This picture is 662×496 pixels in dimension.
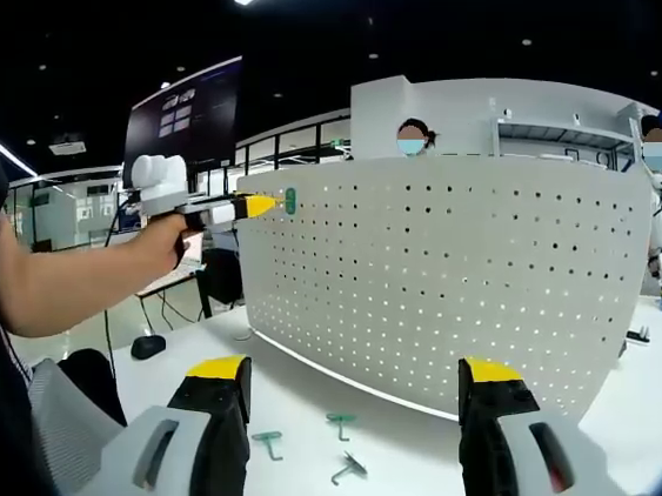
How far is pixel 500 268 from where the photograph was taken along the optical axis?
0.227 meters

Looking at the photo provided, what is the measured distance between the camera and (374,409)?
1.084ft

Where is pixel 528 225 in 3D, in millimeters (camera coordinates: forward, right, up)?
(200, 206, 24)

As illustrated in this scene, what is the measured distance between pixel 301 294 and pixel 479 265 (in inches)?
11.67

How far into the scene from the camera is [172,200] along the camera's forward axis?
0.251m

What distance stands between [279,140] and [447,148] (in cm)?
334.9

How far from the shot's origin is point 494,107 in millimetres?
1508

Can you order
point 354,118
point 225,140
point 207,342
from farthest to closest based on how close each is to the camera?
point 354,118 > point 225,140 > point 207,342

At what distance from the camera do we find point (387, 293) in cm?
32.5

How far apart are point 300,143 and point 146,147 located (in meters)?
3.985

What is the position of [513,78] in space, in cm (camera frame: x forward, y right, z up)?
(167.0, 193.8, 186.5)

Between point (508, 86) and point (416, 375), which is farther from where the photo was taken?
point (508, 86)

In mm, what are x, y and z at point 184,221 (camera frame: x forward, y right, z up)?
(266, -181, 31)

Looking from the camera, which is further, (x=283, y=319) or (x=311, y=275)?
(x=283, y=319)

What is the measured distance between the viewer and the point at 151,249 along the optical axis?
0.249 meters

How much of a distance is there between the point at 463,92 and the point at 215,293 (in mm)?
3697

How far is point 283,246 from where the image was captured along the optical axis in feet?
1.452

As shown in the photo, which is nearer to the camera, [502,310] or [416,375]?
[502,310]

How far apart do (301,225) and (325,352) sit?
0.229 m

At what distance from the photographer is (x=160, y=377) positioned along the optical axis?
36.0 centimetres

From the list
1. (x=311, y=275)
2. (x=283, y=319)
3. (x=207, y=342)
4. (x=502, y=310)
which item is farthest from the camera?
(x=207, y=342)

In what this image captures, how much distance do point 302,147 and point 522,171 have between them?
4534mm

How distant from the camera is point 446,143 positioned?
2.323 metres
